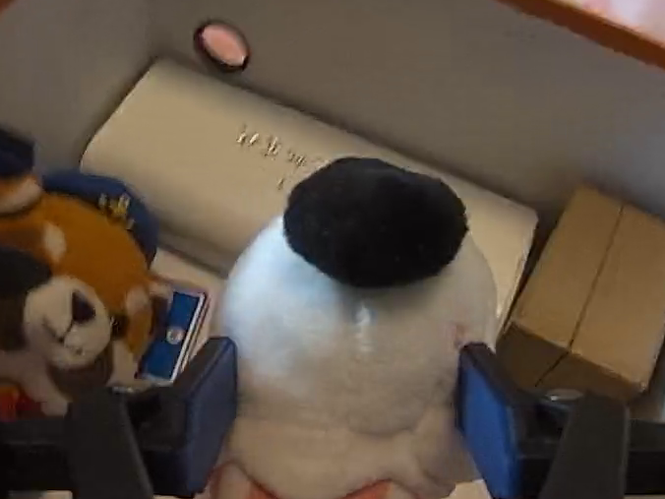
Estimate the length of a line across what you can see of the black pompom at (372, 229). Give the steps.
True span ≈ 2.3 cm
Edge pixels: (354, 287), (394, 165)
Span in the image = sqrt((394 - 354)^2 + (287 - 165)^2) = 128 px
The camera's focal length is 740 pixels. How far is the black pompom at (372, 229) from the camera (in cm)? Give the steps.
Distance from the camera = focal length * true span / span in the image = 740 * 2.3 / 128 = 13.3 cm
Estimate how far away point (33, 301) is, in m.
0.18
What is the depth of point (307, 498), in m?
0.12
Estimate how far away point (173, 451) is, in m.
0.09
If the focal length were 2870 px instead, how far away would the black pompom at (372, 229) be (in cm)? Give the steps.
Distance from the camera = focal length * true span / span in the image = 2870 * 2.3 / 128 = 51.6 cm
